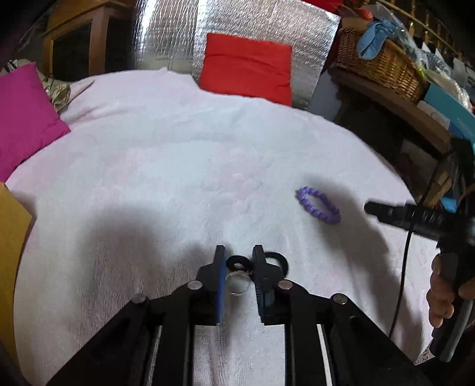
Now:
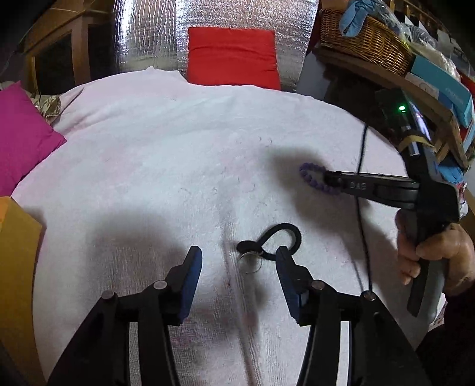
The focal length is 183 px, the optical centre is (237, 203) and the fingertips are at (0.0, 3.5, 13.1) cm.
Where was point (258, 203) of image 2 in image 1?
[250, 226]
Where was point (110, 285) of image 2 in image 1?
[88, 291]
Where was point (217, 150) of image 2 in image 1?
[217, 164]
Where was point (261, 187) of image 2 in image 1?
[255, 208]
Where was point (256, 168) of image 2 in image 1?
[254, 187]
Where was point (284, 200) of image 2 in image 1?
[277, 226]
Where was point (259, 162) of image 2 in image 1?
[257, 181]
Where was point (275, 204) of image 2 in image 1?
[267, 229]
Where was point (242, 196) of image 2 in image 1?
[235, 216]
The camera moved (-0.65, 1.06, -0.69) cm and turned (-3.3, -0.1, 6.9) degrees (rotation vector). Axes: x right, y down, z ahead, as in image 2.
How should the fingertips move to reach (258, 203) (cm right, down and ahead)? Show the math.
Same point in image 1: (250, 226)
Lens distortion: small
With the camera's turn undone = (250, 226) rotated by (3.3, 0.1, -6.9) degrees = (252, 214)
Parallax in y = 214 - 203 = 11 px
Pixels from centre = 214 - 203 = 11 px
Depth = (focal length * move down - pixels from centre * move ahead) / parallax = (183 * 1.06 - 11 * (-0.69)) / 11 = (193.98 - (-7.59)) / 11 = 201.57 / 11 = 18.3 cm
Right of the camera = (x - centre x) * depth / focal length = (258 - 237) * 18.3 / 183 = 2.1 cm
Down from the camera = (y - centre y) * depth / focal length = (203 - 203) * 18.3 / 183 = 0.0 cm
From the fingertips = (right, down, depth) - fingertips = (2.1, 0.0, 18.3) - (0.0, 3.5, 13.1) = (2.1, -3.5, 5.2) cm
Between the fingers? no
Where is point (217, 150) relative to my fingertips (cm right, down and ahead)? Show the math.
Same point in image 1: (217, 164)
Lens distortion: small
With the camera's turn undone = (217, 164) rotated by (3.3, 0.1, -6.9) degrees = (212, 156)
Parallax in y = 156 - 150 = 6 px, too small to triangulate
Depth ~ 24.2 cm
Right of the camera ~ -2.7 cm
Down from the camera ~ -7.3 cm
From the fingertips = (right, down, depth) - fingertips = (-2.7, -7.3, 24.2) - (0.0, 3.5, 13.1) = (-2.7, -10.8, 11.1) cm
Between the fingers? no
